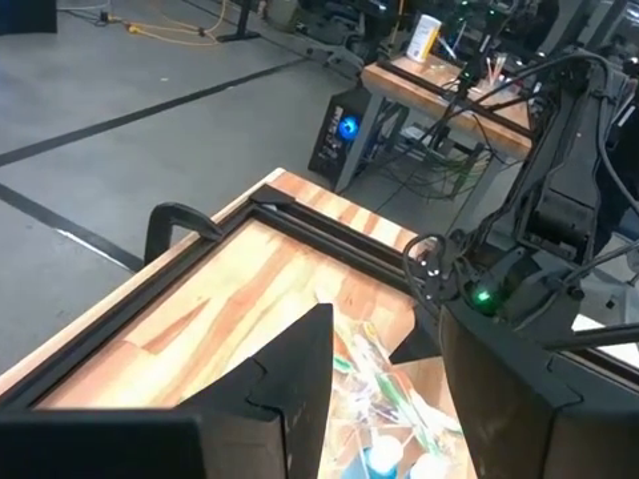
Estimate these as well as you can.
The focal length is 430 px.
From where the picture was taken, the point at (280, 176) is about 84 cm away.
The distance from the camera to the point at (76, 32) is 316 cm.
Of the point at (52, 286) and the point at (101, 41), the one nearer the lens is the point at (52, 286).
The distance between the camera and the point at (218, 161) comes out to 241 cm.
